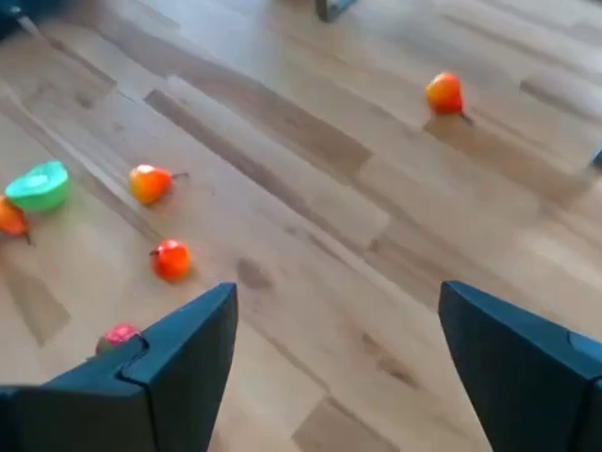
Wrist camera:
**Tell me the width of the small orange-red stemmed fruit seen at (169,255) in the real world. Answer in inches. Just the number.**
1.1

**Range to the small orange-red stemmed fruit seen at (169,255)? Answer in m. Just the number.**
0.309

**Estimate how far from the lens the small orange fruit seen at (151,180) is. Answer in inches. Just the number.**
13.5

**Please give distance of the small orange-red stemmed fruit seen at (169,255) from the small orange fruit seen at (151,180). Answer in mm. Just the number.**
75

